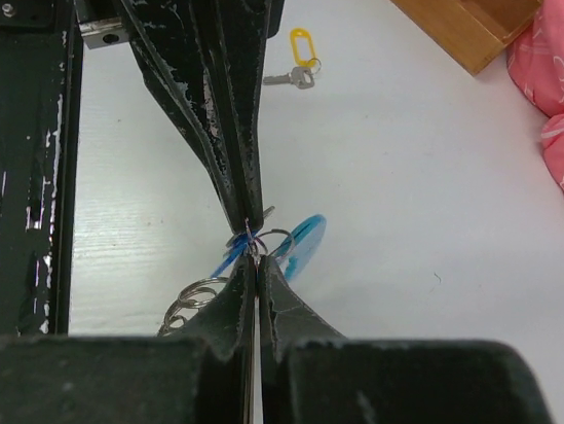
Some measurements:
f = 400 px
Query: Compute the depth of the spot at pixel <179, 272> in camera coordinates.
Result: I'd say 313 millimetres.
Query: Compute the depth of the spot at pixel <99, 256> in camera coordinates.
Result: I'd say 304 millimetres.
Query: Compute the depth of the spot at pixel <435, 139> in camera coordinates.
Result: I'd say 410 millimetres.
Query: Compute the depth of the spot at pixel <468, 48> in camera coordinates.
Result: I'd say 433 millimetres.
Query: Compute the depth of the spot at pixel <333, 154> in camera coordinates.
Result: I'd say 378 millimetres.
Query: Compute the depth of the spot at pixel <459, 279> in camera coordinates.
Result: I'd say 363 millimetres.
